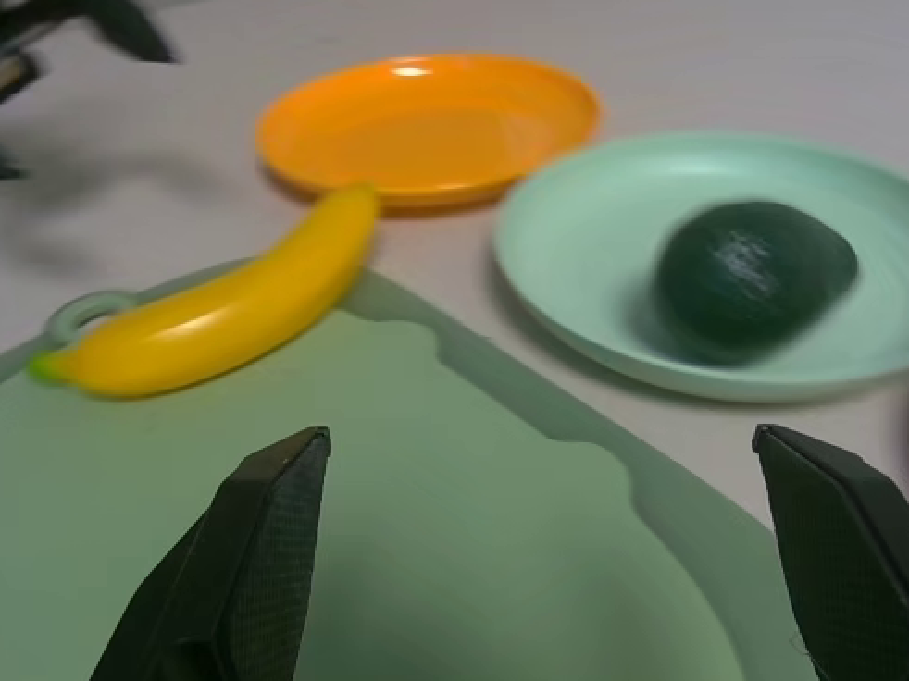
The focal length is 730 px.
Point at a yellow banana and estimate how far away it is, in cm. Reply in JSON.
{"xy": [206, 330], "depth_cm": 26.1}
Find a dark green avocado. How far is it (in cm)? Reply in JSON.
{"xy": [748, 271], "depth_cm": 23.9}
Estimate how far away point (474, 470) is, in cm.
23.2
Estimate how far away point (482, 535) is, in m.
0.214
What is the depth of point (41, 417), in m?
0.255
